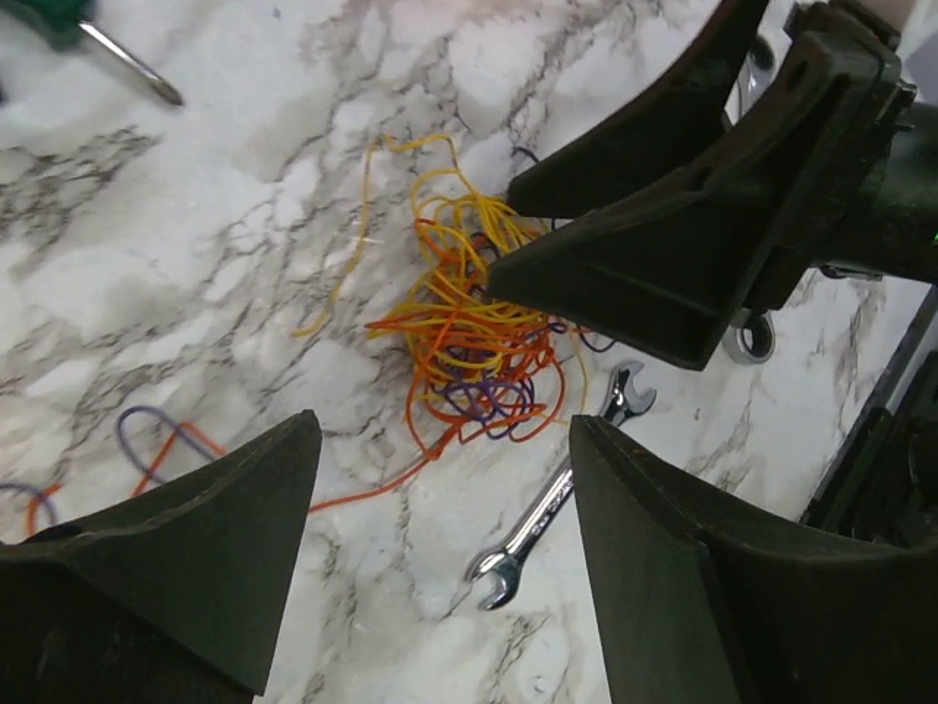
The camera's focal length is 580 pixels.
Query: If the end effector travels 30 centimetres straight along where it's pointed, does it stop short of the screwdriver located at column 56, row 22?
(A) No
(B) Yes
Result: A
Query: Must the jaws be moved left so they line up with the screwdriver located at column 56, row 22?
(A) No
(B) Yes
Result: B
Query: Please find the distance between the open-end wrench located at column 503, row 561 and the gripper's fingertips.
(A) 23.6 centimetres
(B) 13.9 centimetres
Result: B
